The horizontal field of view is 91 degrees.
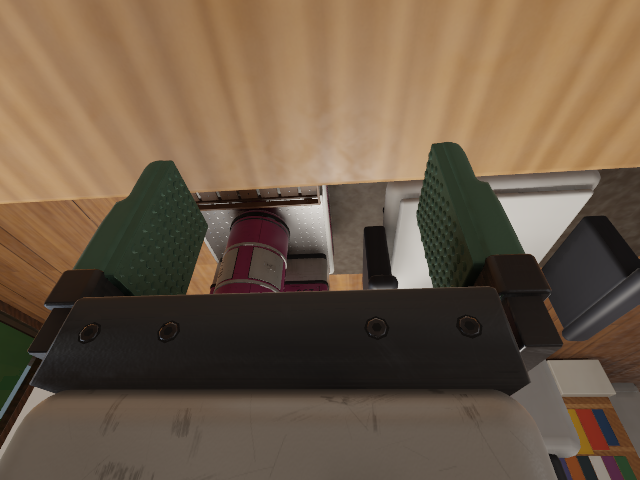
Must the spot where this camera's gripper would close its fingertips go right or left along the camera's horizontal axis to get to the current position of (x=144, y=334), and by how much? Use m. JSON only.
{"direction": "left", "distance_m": 0.030}

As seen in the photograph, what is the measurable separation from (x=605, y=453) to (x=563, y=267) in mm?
2831

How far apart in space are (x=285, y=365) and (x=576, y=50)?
40.2 centimetres

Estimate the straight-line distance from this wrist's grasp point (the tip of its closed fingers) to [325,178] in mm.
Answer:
302

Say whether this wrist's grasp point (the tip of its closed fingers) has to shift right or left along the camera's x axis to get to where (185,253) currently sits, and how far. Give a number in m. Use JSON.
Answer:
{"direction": "left", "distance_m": 0.047}

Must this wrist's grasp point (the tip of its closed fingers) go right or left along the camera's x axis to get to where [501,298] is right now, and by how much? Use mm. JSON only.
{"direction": "right", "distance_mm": 48}

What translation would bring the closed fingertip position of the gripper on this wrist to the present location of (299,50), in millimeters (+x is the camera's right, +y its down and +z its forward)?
(-13, -162, 173)

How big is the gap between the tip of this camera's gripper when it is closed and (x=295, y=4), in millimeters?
236

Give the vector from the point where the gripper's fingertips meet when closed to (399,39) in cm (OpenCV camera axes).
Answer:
(8.1, -16.7, 16.5)

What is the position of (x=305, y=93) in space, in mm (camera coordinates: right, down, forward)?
(-15, -156, 335)

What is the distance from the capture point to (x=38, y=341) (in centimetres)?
7.5

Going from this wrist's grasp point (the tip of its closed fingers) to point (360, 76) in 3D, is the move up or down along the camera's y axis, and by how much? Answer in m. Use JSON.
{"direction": "up", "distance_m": 0.146}

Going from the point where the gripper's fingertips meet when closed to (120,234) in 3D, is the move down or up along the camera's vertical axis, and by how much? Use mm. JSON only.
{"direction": "down", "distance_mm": 19}

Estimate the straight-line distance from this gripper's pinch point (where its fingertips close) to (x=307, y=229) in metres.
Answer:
1.12

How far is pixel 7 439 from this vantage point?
90.68 inches

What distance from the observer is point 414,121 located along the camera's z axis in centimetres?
35.8

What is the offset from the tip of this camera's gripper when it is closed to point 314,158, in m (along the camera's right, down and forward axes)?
(-0.001, -0.083, 0.270)

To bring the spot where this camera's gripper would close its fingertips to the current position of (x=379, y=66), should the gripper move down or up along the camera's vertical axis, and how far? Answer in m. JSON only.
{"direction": "up", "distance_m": 0.152}

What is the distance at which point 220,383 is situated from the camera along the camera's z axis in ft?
0.19

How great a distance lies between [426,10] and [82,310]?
33.4 centimetres
